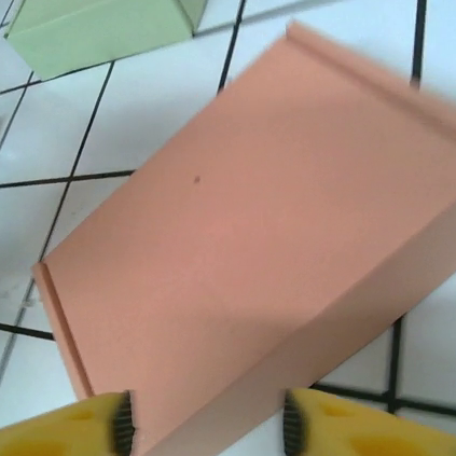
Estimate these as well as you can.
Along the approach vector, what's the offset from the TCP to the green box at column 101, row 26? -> 250 mm.
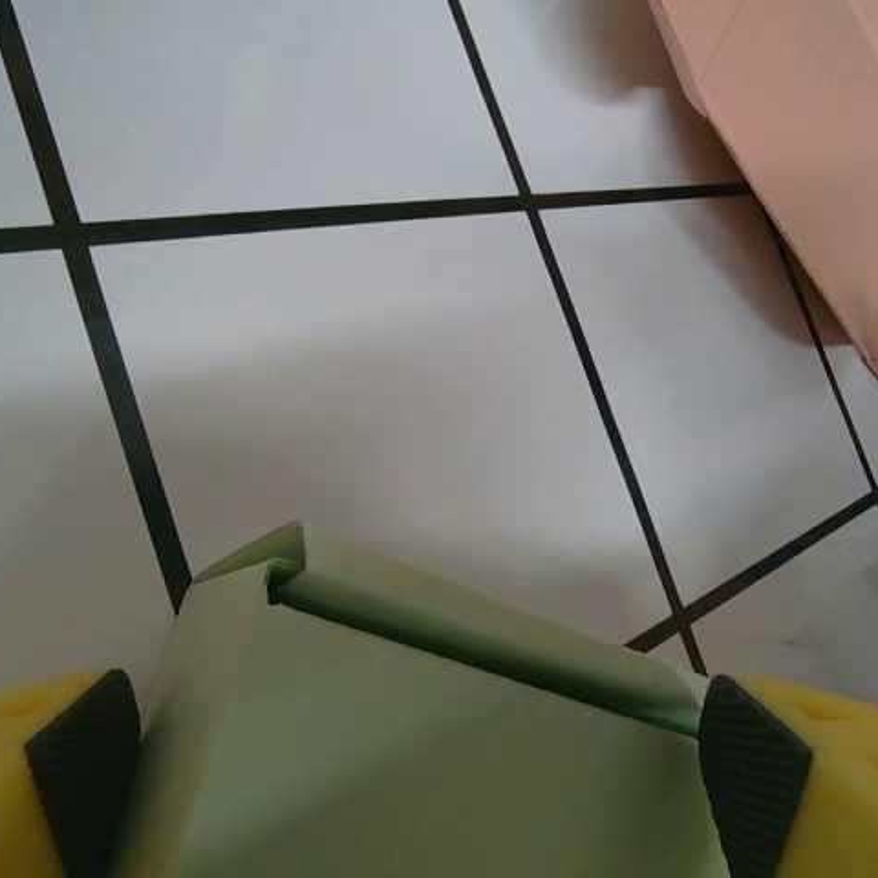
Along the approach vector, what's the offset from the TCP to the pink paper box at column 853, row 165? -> 201 mm.
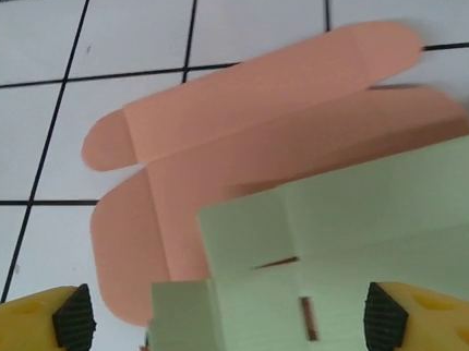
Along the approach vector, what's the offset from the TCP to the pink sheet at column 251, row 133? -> 175 mm.
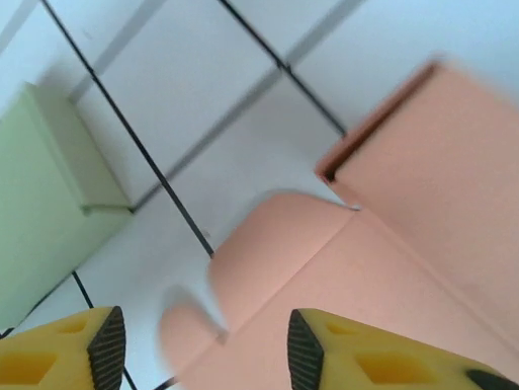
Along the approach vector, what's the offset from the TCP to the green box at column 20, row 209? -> 153 mm.
